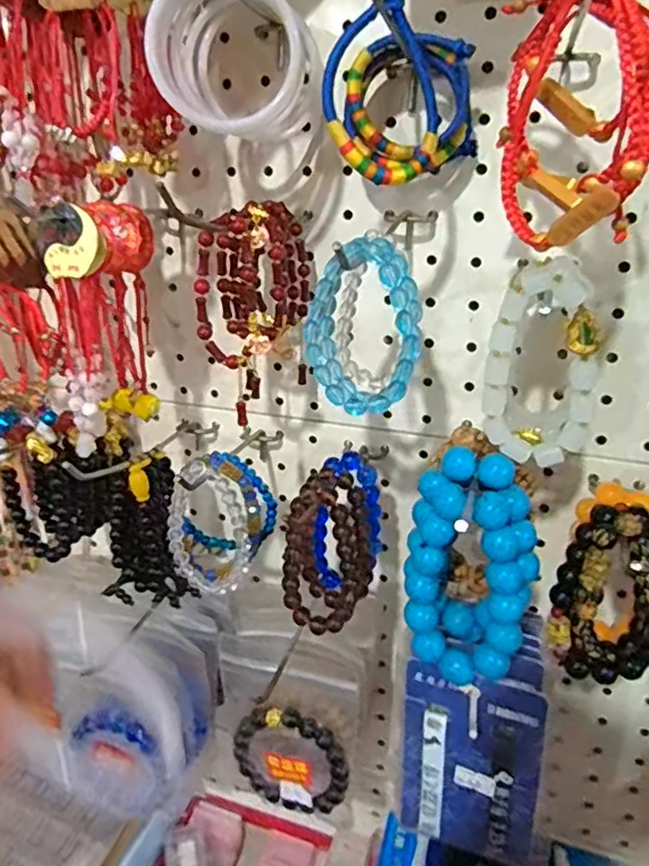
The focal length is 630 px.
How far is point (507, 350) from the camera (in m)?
0.274
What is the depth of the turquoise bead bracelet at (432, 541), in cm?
30.4
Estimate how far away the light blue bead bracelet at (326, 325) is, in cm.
28.2
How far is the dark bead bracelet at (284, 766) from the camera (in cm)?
38.7
